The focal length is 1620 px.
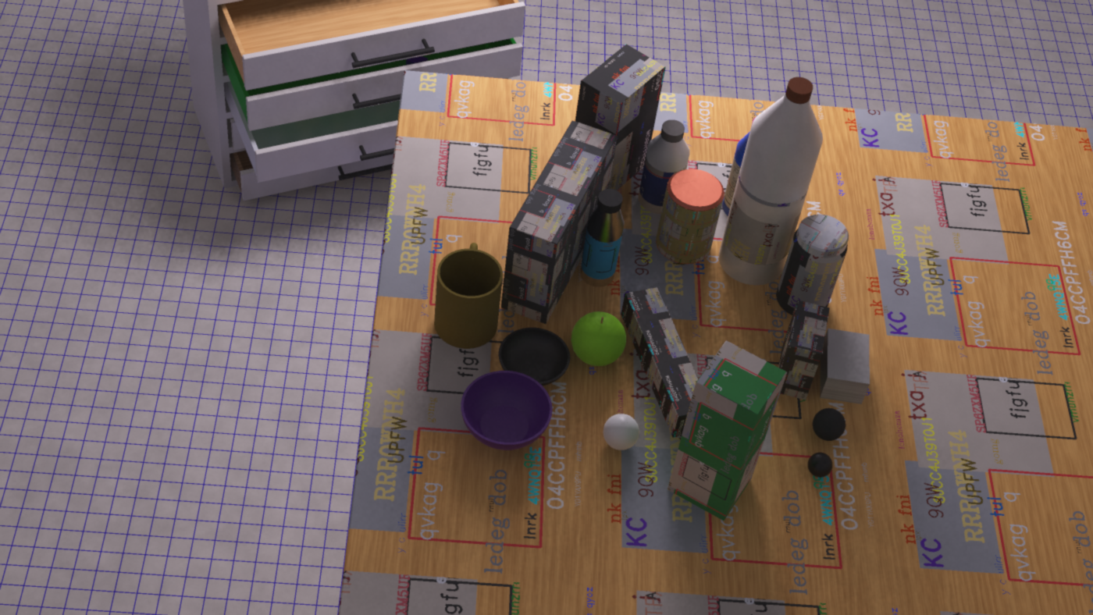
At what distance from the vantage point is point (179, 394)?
9.938 ft

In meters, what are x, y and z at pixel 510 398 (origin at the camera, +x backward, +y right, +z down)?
(-1.953, -0.043, 0.110)

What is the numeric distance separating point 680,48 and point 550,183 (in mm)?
1880

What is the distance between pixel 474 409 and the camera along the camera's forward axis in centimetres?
193.3

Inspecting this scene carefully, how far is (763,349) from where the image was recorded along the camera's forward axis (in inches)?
80.78

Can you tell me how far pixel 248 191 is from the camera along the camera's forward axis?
3.32 metres

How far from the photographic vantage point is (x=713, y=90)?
12.171 feet

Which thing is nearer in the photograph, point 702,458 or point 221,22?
point 702,458

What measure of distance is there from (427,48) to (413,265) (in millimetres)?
1044

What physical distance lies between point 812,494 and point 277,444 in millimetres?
1335

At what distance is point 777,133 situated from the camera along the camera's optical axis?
1.94 m

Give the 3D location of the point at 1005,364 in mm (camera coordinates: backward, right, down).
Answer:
(-2072, 586, 73)

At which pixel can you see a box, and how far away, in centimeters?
(556,222), 195.3 centimeters

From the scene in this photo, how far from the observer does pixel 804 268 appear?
201.7 cm

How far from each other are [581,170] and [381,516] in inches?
19.62

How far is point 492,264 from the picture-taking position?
1.99 metres

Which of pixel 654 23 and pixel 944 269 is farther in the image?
pixel 654 23

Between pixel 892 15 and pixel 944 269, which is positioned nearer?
pixel 944 269

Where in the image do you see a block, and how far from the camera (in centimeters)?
(845, 366), 199.2 centimeters
